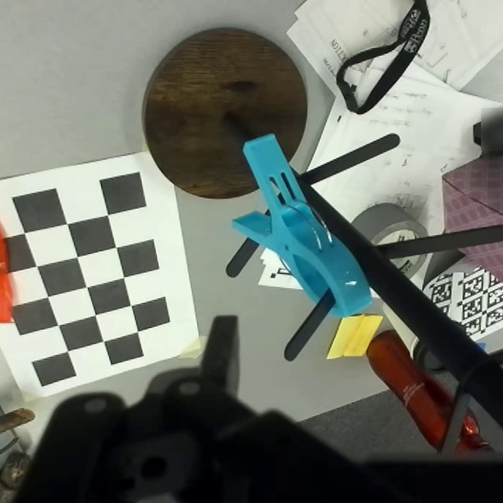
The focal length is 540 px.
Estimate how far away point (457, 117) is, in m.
0.65
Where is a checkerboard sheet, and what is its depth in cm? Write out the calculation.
Pixel: (91, 275)
Edge pixels: (15, 289), (185, 258)
Span in pixels = √((185 - 15)² + (289 - 258)²) = 173 px
Physical span ≈ 17.8 cm
Distance = focal length · physical span / span in pixels = 540 · 17.8 / 173 = 55.6 cm
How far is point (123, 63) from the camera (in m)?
0.48
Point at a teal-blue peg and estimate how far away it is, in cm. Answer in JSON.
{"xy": [304, 241], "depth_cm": 31.8}
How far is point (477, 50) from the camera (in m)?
0.61
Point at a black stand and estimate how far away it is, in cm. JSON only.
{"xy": [392, 278], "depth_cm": 30.0}
